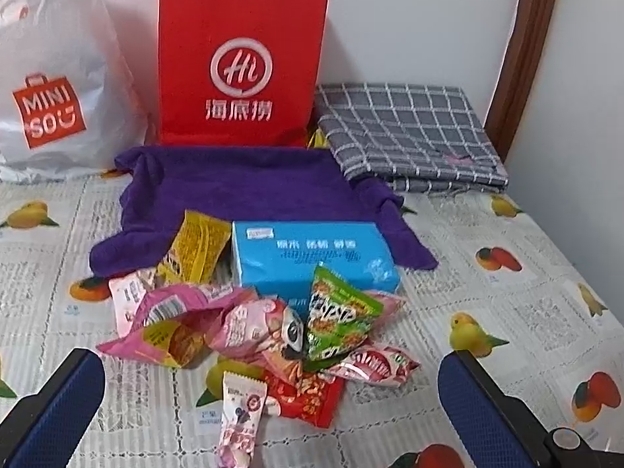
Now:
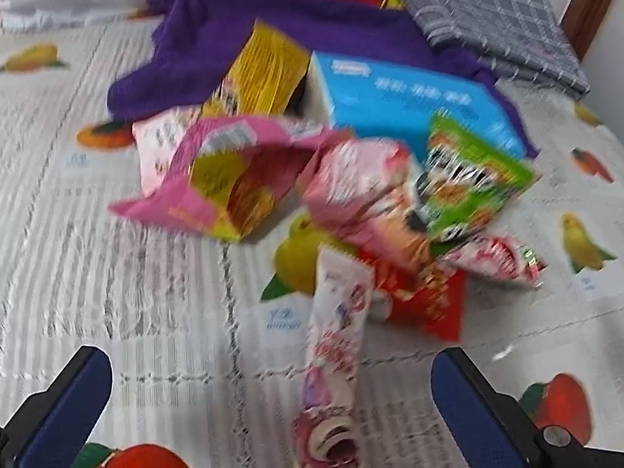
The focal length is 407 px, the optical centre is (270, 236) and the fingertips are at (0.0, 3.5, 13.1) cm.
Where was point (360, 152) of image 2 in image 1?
[249, 311]
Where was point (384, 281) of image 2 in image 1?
[274, 391]
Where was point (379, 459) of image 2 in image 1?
out of view
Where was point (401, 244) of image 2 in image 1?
[282, 367]
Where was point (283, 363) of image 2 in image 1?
[210, 444]
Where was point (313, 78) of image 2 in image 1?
[233, 244]
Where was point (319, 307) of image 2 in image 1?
[225, 410]
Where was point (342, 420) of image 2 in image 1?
out of view
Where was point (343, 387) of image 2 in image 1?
[243, 457]
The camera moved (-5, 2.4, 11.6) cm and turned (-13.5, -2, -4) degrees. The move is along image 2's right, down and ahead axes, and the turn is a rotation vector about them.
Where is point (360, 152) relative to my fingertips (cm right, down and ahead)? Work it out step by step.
Match in image 1: (249, 311)
Lens distortion: small
With the camera's turn undone = (249, 311) rotated by (13.5, 2, 4) degrees = (262, 213)
Disparity in x = 262 - 360 = -98 px
Pixels from centre = 262 - 270 = -8 px
Depth = (focal length × move right - pixels from centre × move ahead) / disparity = (407 × (-5) - (-8) × 11.6) / (-98) = (-2035 - (-92.8)) / (-98) = -1942.2 / (-98) = 19.8 cm
Right of the camera ≈ 4.5 cm
Down from the camera ≈ -4.3 cm
From the fingertips = (right, down, depth) - fingertips = (4.5, -4.3, 19.8) - (0.0, 3.5, 13.1) = (4.5, -7.8, 6.7) cm
Between the fingers? no
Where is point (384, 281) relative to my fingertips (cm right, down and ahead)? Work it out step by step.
Match in image 1: (274, 391)
Lens distortion: small
With the camera's turn undone = (274, 391) rotated by (13.5, 2, 4) degrees = (281, 289)
Disparity in x = 281 - 384 = -103 px
Pixels from centre = 281 - 270 = 11 px
Depth = (focal length × move right - pixels from centre × move ahead) / disparity = (407 × (-5) - 11 × 11.6) / (-103) = (-2035 - 127.6) / (-103) = -2162.6 / (-103) = 21.0 cm
Right of the camera ≈ 6.1 cm
Down from the camera ≈ 2.4 cm
From the fingertips = (right, down, depth) - fingertips = (6.1, 2.4, 21.0) - (0.0, 3.5, 13.1) = (6.1, -1.1, 7.9) cm
Between the fingers? no
